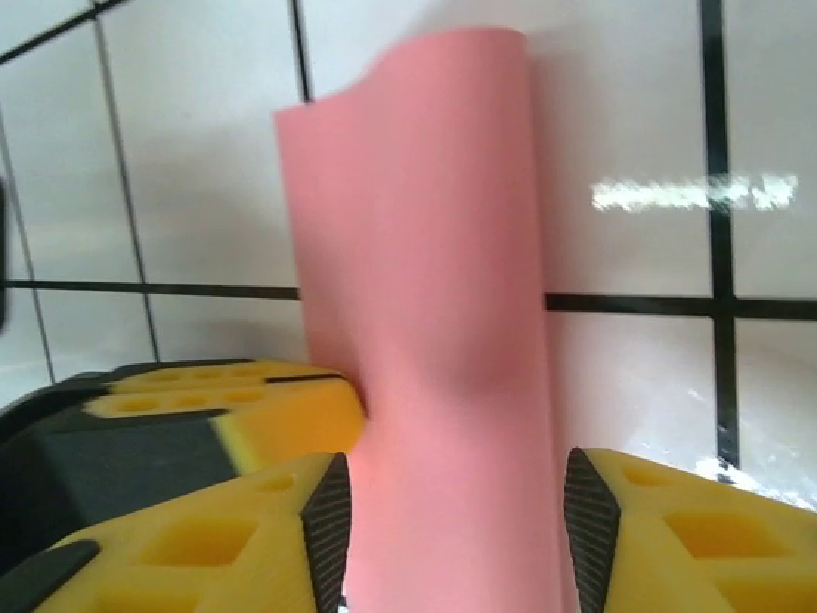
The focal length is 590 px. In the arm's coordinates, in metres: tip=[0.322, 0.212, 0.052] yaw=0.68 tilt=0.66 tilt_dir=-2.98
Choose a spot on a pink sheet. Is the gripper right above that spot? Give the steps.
Pink sheet: pixel (408, 169)
Going straight down, the gripper lands at: (560, 400)
Gap right in the image: about -0.027 m
Gap up in the image: about 0.050 m
Image right, in the arm's axes = (cos(yaw), sin(yaw)) = (cos(0.68), sin(0.68)) = (0.778, 0.629)
Image up, in the arm's axes = (-sin(yaw), cos(yaw)) = (-0.629, 0.778)
Move = gap right * image right + gap up * image up = -0.027 * (0.778, 0.629) + 0.050 * (-0.629, 0.778) = (-0.052, 0.022) m
Goal = tip + move = (0.322, 0.212) + (-0.052, 0.022) = (0.270, 0.234) m
Length of the move = sqrt((-0.052)^2 + 0.022^2) = 0.056 m
Lined up (within 0.02 m)? 0.056 >= 0.02, so no
